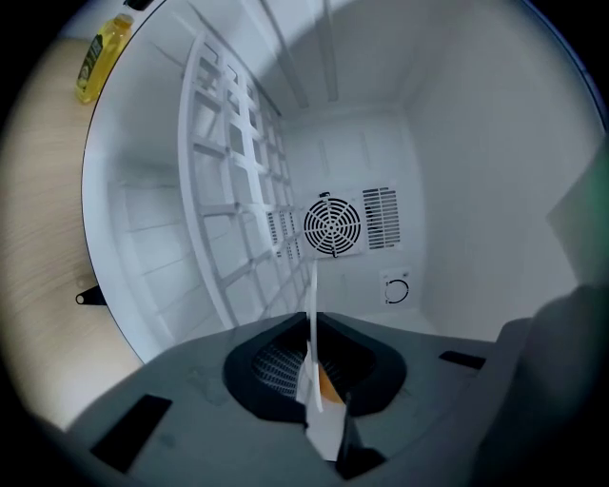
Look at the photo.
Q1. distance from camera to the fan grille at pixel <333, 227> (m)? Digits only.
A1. 0.195

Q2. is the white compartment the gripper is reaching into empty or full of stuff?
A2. it looks empty apart from the white rack.

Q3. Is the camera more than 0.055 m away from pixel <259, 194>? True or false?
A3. true

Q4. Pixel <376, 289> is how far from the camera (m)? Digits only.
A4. 0.207

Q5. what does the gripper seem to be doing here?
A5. reaching into a white appliance, maybe a mini fridge

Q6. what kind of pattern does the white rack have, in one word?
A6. grid

